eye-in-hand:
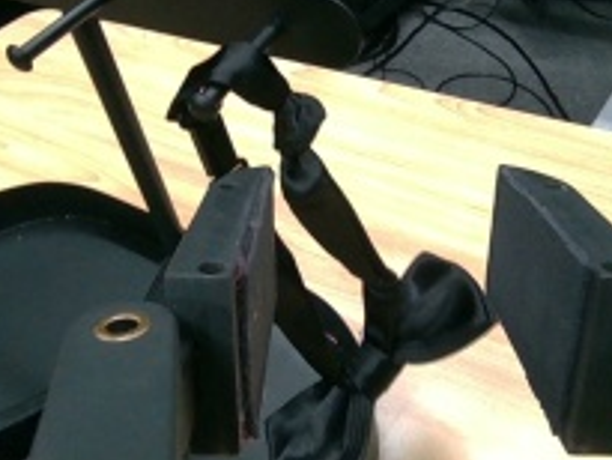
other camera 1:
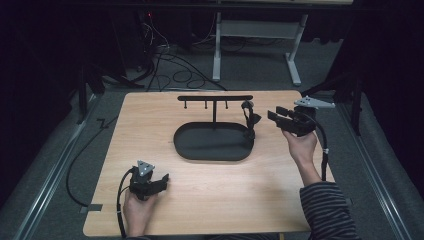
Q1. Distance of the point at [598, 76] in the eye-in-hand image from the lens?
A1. 152.9 cm

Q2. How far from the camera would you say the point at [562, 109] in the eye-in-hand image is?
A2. 145.8 cm

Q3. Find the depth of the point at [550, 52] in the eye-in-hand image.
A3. 162.5 cm

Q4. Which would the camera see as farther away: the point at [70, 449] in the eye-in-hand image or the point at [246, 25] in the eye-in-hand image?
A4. the point at [246, 25] in the eye-in-hand image

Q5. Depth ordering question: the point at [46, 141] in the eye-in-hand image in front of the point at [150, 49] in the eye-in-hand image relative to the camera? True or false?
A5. true

